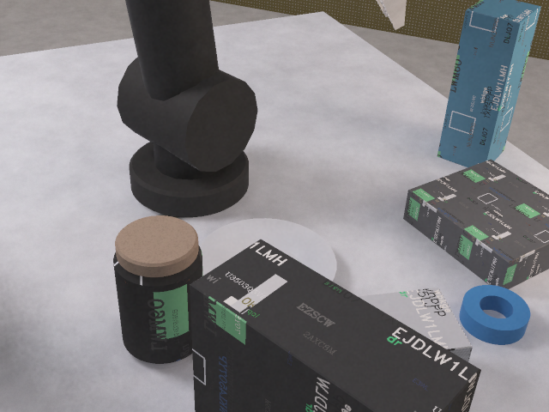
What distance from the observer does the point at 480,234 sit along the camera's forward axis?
29.41 inches

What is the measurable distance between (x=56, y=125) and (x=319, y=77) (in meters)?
0.415

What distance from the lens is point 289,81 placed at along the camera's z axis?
1.125 meters

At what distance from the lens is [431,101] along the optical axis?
1.087 m

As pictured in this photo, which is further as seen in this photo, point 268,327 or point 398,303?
point 398,303

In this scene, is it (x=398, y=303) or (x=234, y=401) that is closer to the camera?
(x=234, y=401)

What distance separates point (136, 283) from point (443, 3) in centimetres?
255.7

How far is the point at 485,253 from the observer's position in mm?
736

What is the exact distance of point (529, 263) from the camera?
2.422 feet

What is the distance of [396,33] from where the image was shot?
9.814ft

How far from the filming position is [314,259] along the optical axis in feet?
2.472

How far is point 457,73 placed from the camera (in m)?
0.881

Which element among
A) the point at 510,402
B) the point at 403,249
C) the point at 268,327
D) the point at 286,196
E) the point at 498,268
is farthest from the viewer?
the point at 286,196

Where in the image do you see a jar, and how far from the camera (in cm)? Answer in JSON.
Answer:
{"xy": [157, 287], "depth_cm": 58.2}

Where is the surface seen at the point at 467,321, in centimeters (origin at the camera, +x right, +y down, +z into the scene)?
(18.5, 11.0, 68.5)

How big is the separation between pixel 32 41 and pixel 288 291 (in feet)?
8.673

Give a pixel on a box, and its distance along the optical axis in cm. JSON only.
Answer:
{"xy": [486, 80], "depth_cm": 86.3}

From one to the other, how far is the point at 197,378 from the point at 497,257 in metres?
0.384

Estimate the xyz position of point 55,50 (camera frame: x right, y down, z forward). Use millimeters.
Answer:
(-365, -259, 1191)
